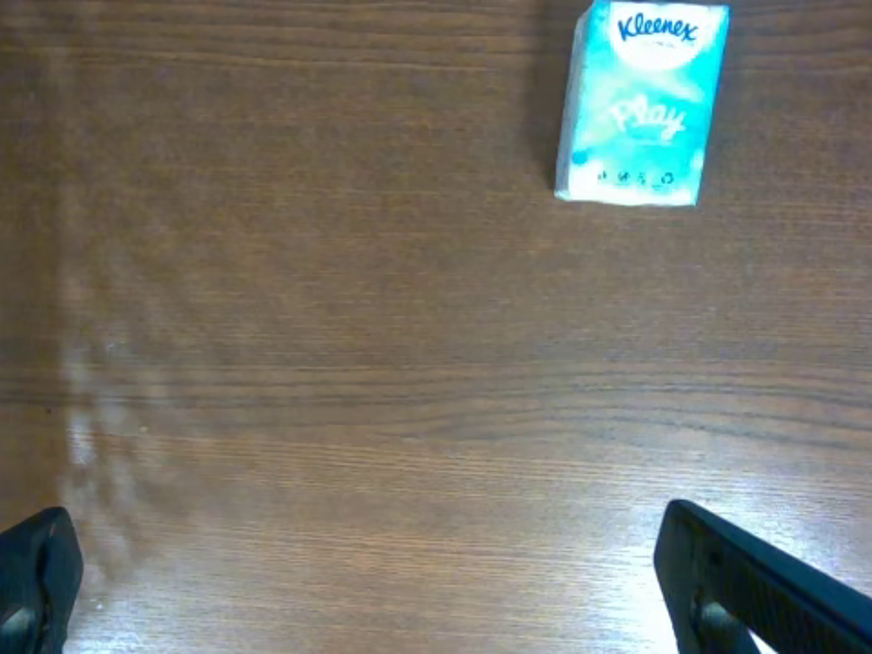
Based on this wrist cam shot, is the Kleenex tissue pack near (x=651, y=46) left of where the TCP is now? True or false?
False
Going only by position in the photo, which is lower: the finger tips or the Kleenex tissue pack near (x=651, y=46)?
The finger tips
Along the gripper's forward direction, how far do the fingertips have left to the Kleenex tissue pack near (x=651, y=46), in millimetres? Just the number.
180
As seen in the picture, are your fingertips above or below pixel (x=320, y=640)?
Above
